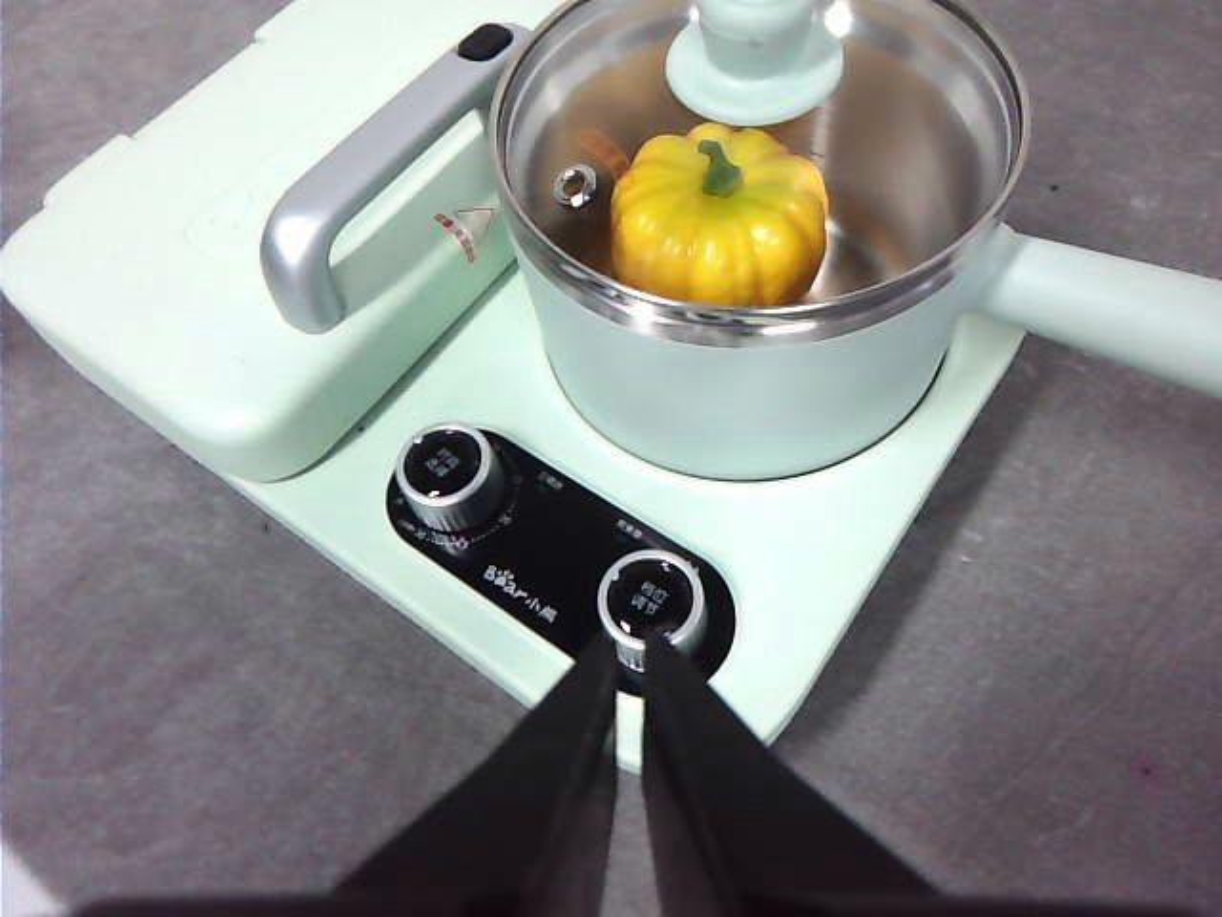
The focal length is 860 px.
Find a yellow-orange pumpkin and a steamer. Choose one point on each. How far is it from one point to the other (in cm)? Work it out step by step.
Yellow-orange pumpkin: pixel (720, 216), depth ≈ 29.1 cm
Steamer: pixel (764, 390), depth ≈ 25.0 cm
Difference across the image ≈ 6.3 cm
Depth difference = 29.1 − 25.0 = 4.1 cm
Distance = √(difference across the image² + depth difference²) = √(6.3² + 4.1²) = 7.5 cm
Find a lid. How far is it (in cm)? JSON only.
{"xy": [755, 58], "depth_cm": 23.4}
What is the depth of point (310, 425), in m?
0.302
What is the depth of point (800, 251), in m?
0.294
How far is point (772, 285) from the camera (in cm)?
29.4
